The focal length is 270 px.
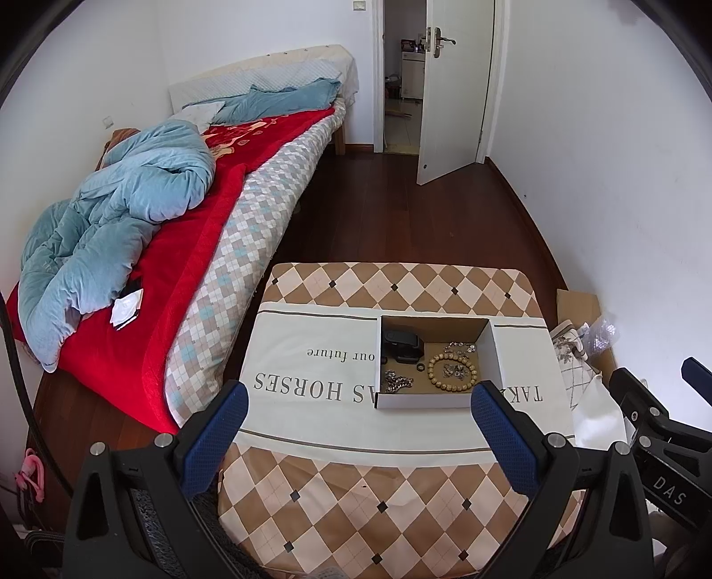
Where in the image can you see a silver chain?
(395, 381)

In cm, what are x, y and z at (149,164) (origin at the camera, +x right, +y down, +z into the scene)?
(-64.7, -42.6, 57.9)

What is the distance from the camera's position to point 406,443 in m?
0.350

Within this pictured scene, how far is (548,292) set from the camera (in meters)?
1.096

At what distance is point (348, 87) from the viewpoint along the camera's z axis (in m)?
1.511

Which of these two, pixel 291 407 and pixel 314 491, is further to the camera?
pixel 291 407

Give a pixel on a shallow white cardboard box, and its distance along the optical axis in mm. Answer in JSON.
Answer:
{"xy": [423, 399], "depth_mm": 342}

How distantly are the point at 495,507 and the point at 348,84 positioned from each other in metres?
2.234

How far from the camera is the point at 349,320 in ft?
1.583

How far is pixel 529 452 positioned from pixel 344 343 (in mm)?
401

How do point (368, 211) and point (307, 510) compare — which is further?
point (368, 211)

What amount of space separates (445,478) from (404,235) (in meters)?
1.177

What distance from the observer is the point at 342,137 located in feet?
6.174

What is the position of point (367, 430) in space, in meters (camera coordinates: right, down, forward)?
(0.013, 0.185, 0.364)

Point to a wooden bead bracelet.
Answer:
(452, 365)

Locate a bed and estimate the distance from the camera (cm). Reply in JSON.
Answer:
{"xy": [187, 249], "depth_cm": 54.6}

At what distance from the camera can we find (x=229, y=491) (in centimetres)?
29.7

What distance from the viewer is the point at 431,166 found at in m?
1.595

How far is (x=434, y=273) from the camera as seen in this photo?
21.58 inches

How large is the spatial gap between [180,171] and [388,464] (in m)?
0.847

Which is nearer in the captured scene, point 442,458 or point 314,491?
point 314,491

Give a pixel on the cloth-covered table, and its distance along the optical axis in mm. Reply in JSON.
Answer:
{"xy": [311, 472], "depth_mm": 326}
